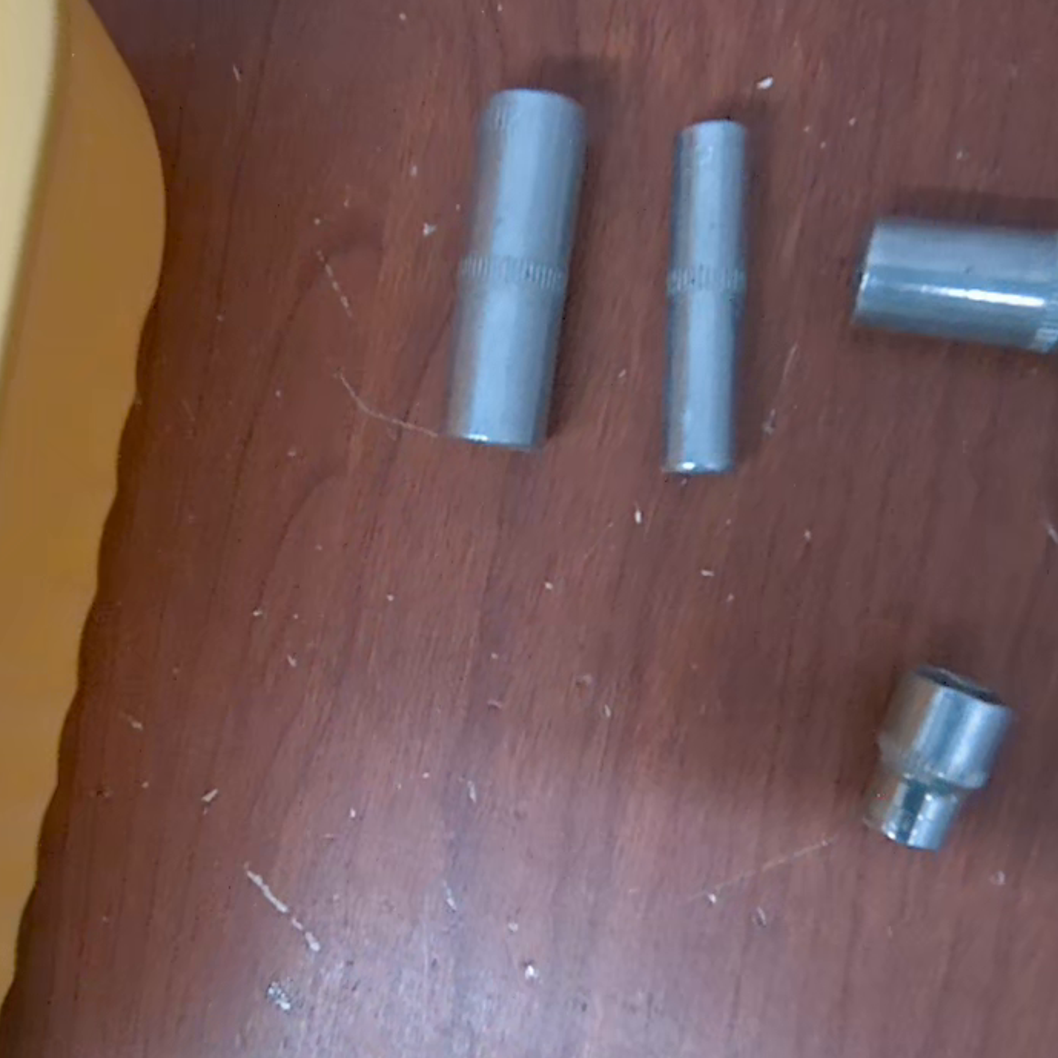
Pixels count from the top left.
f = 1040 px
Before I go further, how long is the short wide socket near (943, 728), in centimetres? Roughly 2.4 cm
